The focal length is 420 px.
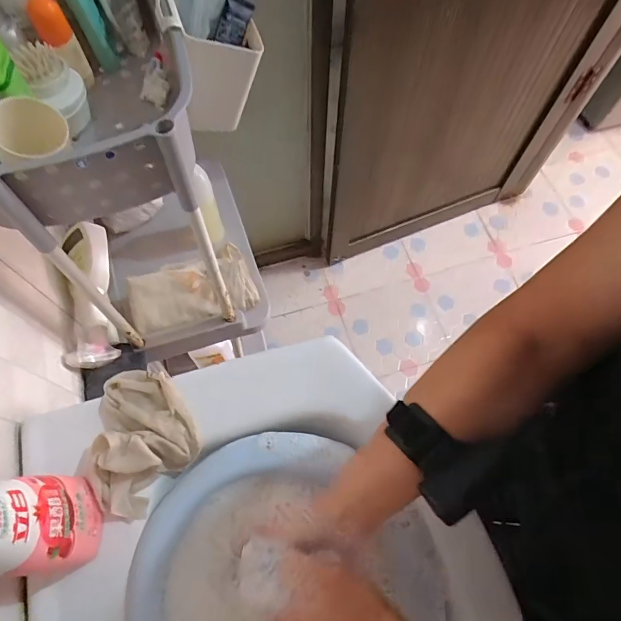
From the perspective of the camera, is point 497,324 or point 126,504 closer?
point 497,324

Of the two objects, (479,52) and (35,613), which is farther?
(479,52)

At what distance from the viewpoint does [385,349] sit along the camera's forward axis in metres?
1.32

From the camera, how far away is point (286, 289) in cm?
142.8

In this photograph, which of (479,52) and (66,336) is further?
(479,52)

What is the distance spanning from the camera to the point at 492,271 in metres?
1.44

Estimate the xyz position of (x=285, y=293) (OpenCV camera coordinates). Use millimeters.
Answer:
(-89, -50, 1418)

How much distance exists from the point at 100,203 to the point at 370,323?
3.311ft

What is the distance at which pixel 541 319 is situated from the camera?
30.8cm

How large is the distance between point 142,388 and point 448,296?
1120 mm

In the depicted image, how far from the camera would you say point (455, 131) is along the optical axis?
48.77 inches

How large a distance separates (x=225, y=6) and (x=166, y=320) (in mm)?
477

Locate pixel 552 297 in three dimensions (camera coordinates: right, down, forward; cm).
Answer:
(16.8, -0.7, 30.8)

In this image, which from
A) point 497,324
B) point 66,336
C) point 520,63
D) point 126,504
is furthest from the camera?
point 520,63

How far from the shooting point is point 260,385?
1.535 feet

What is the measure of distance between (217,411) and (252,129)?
872 millimetres

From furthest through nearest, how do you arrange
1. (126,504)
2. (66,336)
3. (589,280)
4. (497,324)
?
(66,336) > (126,504) > (497,324) > (589,280)

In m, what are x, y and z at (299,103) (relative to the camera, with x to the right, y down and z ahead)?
(-0.032, -0.495, 1.078)

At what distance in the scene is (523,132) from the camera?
1339 mm

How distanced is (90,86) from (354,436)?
58.5 centimetres

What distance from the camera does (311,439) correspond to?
46.2 cm

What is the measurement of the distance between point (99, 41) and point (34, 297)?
35.9cm

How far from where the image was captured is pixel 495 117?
4.044 feet
